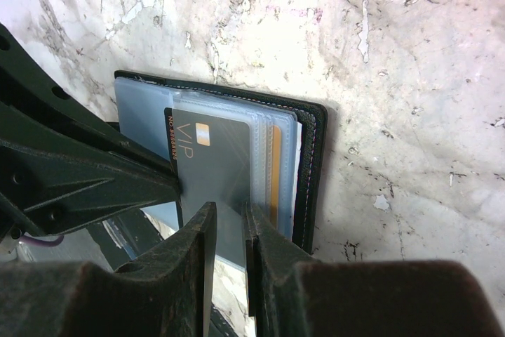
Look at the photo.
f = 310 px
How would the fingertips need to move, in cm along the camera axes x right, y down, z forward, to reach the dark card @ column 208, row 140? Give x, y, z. (-1.1, -3.4, 0.3)
